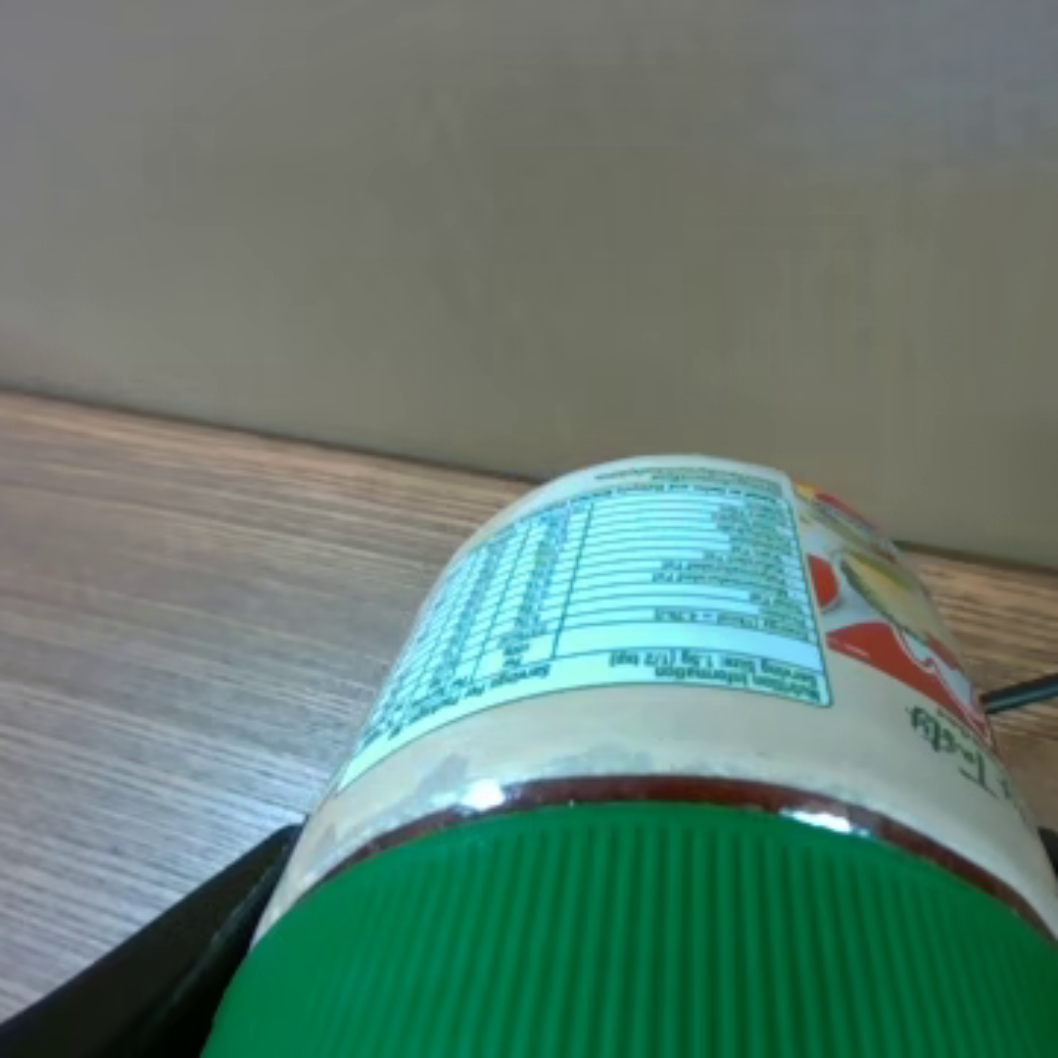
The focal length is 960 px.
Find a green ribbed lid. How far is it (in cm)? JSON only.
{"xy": [659, 930], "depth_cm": 5.5}
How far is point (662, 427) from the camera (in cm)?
25.1
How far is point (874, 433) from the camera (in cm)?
22.2
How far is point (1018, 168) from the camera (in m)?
0.15
